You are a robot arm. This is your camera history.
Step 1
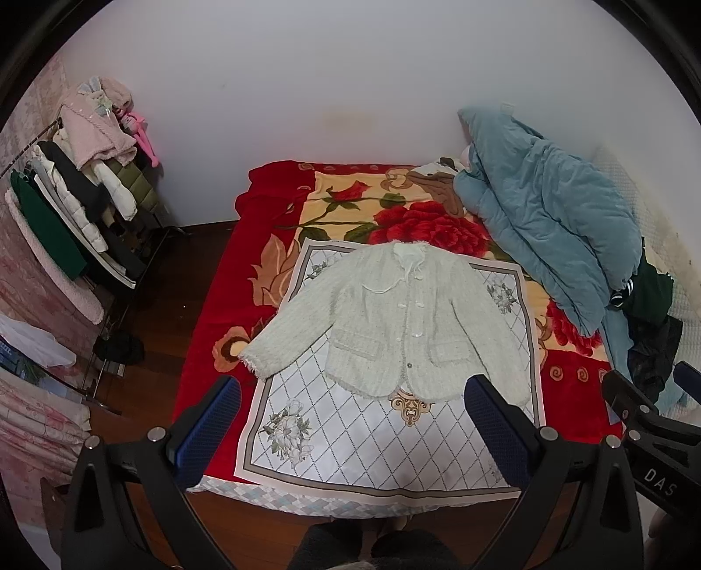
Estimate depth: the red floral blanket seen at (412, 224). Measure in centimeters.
100.3 centimetres
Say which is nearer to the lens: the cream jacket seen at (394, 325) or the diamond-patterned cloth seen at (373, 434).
the diamond-patterned cloth
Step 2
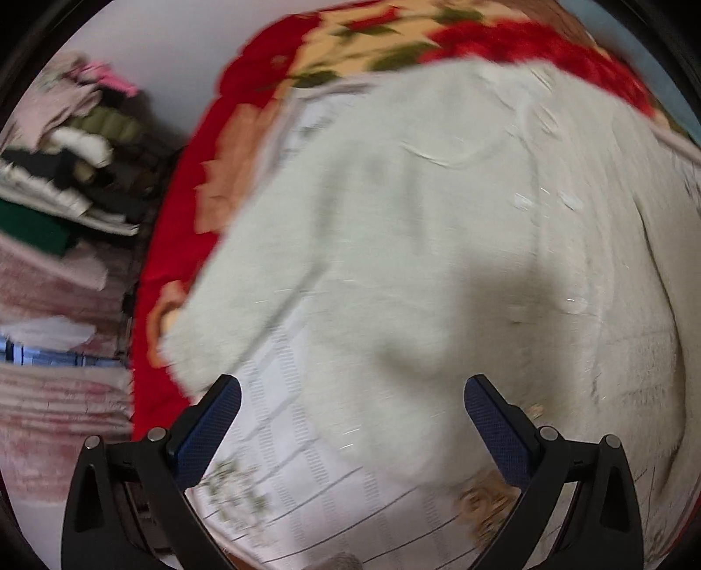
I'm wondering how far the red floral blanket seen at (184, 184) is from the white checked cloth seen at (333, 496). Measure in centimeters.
57.2 centimetres
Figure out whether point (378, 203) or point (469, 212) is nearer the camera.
point (469, 212)
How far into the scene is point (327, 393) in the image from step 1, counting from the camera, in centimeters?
65.6 centimetres
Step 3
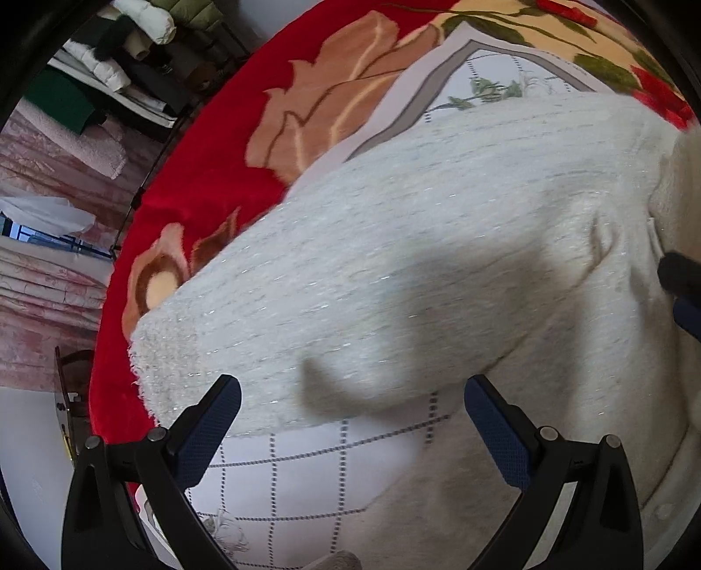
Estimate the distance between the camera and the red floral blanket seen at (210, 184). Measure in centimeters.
21.4 centimetres
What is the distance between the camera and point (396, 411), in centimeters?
13.3 centimetres
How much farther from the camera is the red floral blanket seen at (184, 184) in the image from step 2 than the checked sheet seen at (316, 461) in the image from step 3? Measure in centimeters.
28.8 centimetres
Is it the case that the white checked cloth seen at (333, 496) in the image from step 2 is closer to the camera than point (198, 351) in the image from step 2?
yes
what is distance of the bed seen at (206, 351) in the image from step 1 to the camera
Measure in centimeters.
71.3 centimetres
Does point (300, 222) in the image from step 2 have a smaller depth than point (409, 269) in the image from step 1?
yes
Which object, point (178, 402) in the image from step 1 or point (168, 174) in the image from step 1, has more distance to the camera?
point (168, 174) in the image from step 1
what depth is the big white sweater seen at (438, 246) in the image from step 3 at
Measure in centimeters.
14.0 centimetres
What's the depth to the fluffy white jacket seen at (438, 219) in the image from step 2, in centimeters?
23.6 centimetres
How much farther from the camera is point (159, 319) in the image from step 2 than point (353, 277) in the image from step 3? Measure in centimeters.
22.2 centimetres
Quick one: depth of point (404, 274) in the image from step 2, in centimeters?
23.7 centimetres
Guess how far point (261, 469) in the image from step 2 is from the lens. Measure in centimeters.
25.0 centimetres
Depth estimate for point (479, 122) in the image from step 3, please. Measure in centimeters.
14.6 centimetres
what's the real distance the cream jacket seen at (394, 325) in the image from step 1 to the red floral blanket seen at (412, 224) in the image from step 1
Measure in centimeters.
45.1 centimetres
